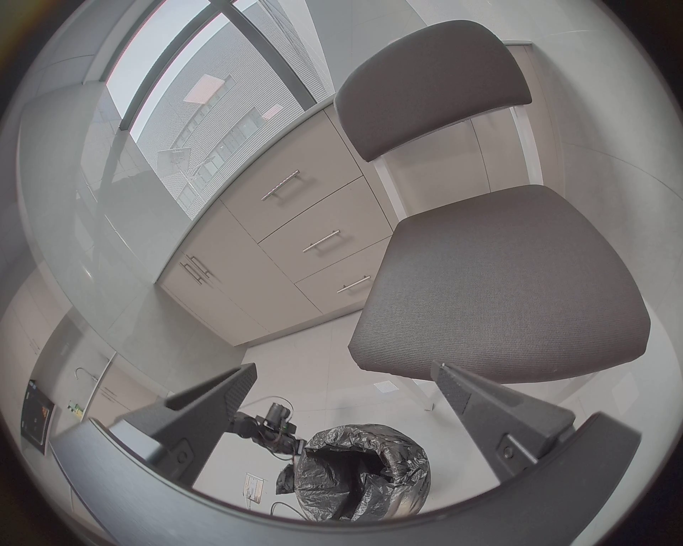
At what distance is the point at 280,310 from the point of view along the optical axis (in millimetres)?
879

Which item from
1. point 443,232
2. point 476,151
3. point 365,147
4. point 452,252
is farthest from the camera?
point 476,151

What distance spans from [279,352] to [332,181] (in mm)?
964

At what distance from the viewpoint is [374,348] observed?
0.211 metres

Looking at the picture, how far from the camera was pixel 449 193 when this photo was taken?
0.512 metres

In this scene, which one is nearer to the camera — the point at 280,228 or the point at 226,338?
the point at 280,228

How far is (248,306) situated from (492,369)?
971 millimetres

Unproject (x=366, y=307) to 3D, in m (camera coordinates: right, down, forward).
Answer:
(0.038, 0.052, 0.280)

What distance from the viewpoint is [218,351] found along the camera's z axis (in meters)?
1.021

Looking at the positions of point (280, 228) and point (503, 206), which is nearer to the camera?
point (503, 206)

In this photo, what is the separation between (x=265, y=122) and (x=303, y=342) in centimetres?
120.4

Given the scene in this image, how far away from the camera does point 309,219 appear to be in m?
0.593

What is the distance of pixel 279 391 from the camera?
0.794 meters

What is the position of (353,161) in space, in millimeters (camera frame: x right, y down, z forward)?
(34, -321, 480)

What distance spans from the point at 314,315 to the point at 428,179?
0.739m

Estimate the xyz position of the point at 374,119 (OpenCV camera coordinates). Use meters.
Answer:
(0.068, -0.318, 0.310)

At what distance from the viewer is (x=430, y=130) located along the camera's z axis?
29.7 centimetres

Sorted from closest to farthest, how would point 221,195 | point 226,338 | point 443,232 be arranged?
1. point 443,232
2. point 221,195
3. point 226,338

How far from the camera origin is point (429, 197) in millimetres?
527

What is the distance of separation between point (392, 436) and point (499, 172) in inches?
31.33

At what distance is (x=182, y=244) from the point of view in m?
0.657

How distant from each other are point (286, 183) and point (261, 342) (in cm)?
106.6
